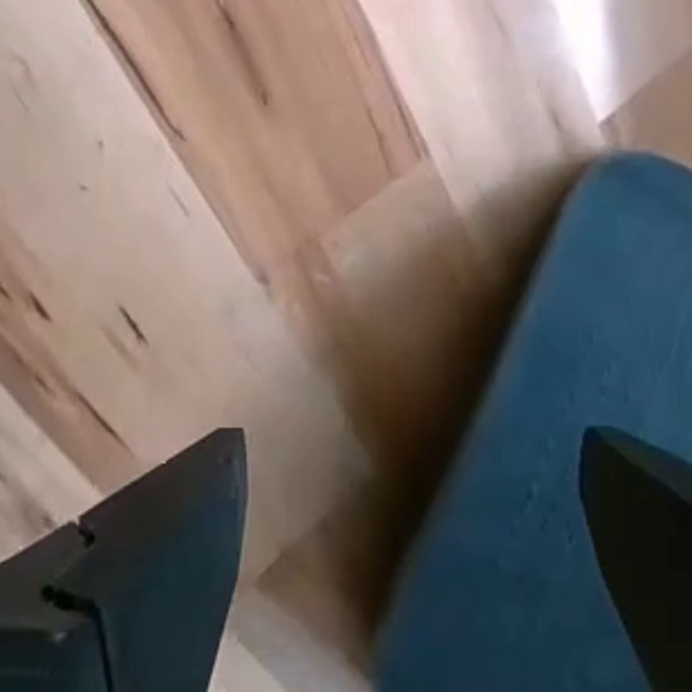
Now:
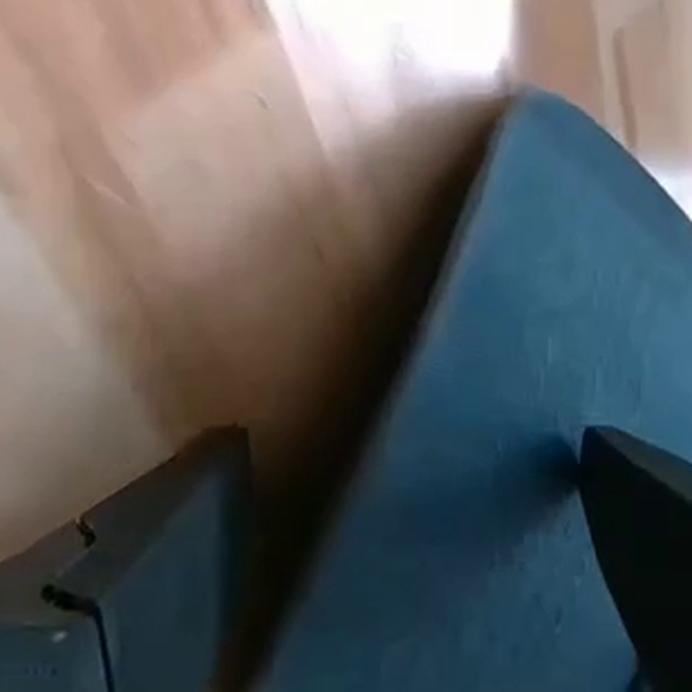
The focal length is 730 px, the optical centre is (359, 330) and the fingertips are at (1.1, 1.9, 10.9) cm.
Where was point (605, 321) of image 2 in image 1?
[668, 344]
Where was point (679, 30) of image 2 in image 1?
out of view
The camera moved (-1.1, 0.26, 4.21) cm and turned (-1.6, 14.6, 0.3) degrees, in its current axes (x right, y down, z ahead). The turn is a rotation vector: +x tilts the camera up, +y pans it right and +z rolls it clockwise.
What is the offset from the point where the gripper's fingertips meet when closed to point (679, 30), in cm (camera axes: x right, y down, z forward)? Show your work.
Match in image 1: out of view, so can't triangulate
Depth ≈ 18.2 cm
Right of the camera = (x − centre x) × depth / focal length = (679 − 359) × 18.2 / 730 = 8.0 cm
Down from the camera = (y − centre y) × depth / focal length = (30 − 330) × 18.2 / 730 = -7.5 cm
Offset = (right, down, depth) − fingertips = (8.0, -7.5, 18.2) − (1.1, 1.9, 10.9) = (6.9, -9.4, 7.3) cm
Between the fingers? no
